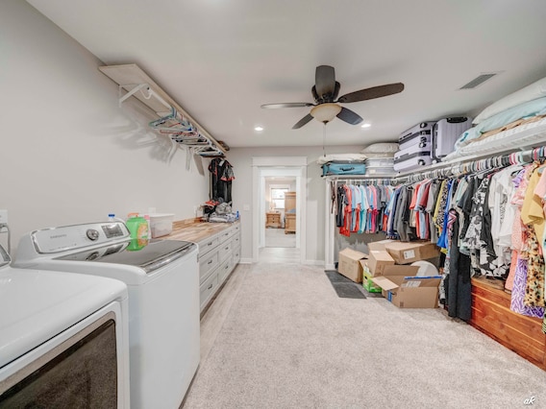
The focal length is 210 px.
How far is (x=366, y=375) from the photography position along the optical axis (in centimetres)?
153

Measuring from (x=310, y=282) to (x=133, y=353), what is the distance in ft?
8.76

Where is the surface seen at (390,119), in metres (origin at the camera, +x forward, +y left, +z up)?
(2.86, -1.55, 1.13)

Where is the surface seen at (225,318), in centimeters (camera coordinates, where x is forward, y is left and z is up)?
(216, 51, -120)

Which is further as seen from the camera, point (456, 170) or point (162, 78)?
point (456, 170)

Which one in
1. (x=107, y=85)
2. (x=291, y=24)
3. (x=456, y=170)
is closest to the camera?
(x=291, y=24)

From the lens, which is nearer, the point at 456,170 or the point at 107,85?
the point at 107,85

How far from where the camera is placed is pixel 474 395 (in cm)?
143

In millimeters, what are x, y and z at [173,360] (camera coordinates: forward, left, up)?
(1104, 551, -857)

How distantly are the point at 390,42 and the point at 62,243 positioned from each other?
245cm

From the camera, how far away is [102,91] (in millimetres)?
1543

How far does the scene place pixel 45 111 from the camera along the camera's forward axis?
1.17 meters

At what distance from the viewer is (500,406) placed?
4.45 ft

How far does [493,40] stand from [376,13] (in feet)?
3.02

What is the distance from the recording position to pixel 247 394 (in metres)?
1.33

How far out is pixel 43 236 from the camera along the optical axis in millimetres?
1041

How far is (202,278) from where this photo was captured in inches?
82.2

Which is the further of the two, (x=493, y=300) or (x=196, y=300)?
(x=493, y=300)

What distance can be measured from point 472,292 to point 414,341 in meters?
0.85

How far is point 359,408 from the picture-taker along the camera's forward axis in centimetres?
129

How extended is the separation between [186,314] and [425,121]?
355 centimetres

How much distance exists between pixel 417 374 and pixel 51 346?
83.0 inches

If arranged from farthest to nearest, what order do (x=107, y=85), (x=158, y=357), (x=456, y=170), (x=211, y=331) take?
(x=456, y=170) → (x=211, y=331) → (x=107, y=85) → (x=158, y=357)
